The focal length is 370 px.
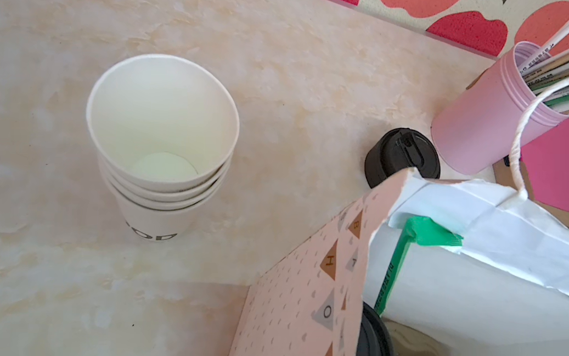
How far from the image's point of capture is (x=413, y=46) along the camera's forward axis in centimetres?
61.6

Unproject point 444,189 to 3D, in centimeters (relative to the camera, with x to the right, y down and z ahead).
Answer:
(7.0, 0.4, 15.4)

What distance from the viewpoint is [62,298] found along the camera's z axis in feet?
1.05

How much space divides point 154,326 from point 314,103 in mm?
308

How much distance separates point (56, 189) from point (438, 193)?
333 mm

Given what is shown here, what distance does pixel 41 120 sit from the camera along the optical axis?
373 mm

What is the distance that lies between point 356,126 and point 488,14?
14.95 inches

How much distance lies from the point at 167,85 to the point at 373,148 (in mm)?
274

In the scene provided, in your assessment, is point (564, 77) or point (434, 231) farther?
point (564, 77)

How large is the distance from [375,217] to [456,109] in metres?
0.42

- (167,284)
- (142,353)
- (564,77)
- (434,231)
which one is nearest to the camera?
(434,231)

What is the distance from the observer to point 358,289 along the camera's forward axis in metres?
0.13

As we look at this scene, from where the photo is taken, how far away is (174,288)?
0.35 m

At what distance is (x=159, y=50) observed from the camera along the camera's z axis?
17.67 inches

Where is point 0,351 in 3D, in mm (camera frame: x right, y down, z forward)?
(-208, 121, 296)

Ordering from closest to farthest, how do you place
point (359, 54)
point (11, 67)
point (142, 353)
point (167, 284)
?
point (142, 353)
point (167, 284)
point (11, 67)
point (359, 54)

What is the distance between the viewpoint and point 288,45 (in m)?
0.52

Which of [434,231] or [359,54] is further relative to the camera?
[359,54]

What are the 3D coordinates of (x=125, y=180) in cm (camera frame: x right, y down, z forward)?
(-9.4, 0.1, 23.3)

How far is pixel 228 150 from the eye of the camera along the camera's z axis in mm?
241

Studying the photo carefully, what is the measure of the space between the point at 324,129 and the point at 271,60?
0.11 metres

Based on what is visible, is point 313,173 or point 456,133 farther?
point 456,133

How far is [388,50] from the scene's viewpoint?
0.59m
